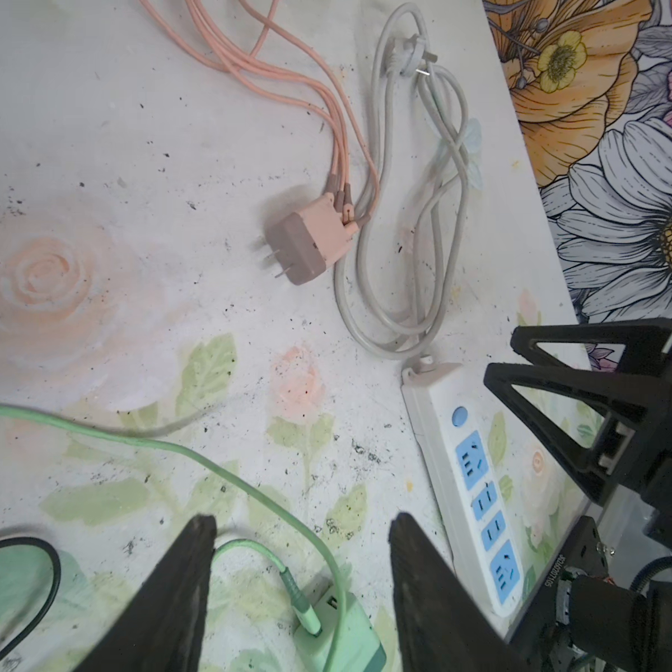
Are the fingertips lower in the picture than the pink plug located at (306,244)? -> yes
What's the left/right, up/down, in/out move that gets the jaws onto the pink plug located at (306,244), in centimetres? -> right by 0.5 / up by 2.1 / forward by 17.7
